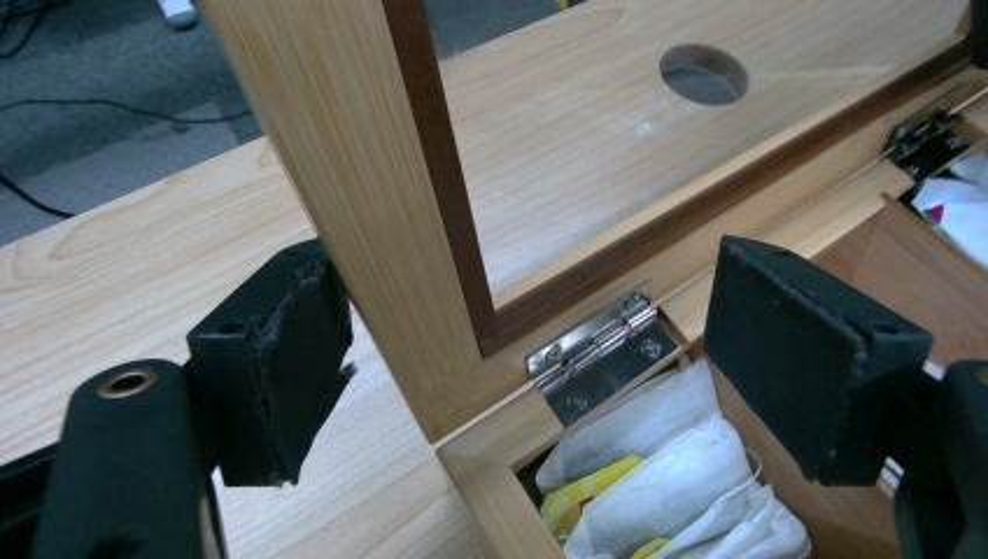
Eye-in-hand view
The hinge at pixel column 581, row 369: how wide? A rough figure will do.
2cm
What distance is the hinge at pixel column 581, row 369 from the camera at? A rough figure will do.
12cm
